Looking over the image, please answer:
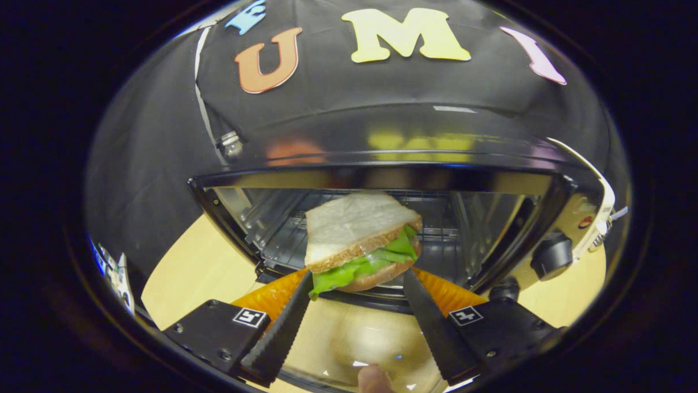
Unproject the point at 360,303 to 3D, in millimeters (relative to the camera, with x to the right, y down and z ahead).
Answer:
(13, 140, 178)

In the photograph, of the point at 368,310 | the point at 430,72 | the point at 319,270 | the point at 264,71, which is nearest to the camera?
the point at 319,270

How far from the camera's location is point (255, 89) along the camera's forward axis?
52.3 centimetres

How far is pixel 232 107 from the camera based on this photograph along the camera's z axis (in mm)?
587

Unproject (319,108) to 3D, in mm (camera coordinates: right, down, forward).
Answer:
(-94, -314, 512)

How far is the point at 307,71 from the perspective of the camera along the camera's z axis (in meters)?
0.446

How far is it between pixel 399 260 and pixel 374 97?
1.648 feet

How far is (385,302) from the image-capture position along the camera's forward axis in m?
0.169

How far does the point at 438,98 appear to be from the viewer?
395 mm

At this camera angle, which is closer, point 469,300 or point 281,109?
point 469,300

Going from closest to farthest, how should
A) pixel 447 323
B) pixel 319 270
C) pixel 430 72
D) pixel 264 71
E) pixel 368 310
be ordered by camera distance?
1. pixel 447 323
2. pixel 319 270
3. pixel 368 310
4. pixel 430 72
5. pixel 264 71

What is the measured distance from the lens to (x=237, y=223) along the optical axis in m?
0.175

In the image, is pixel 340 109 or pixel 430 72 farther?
pixel 340 109

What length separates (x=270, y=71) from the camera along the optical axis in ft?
1.524

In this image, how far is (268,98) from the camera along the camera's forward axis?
1.741 feet

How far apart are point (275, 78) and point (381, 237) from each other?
687 millimetres

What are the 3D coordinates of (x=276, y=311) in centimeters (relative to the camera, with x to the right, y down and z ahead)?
(-3.9, 6.9, 7.3)

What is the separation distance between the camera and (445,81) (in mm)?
354

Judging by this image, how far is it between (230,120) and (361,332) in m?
0.913

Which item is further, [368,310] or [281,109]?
[281,109]

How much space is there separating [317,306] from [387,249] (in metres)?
0.154

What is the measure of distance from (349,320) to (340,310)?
2.1 cm

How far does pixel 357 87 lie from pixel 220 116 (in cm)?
65.5
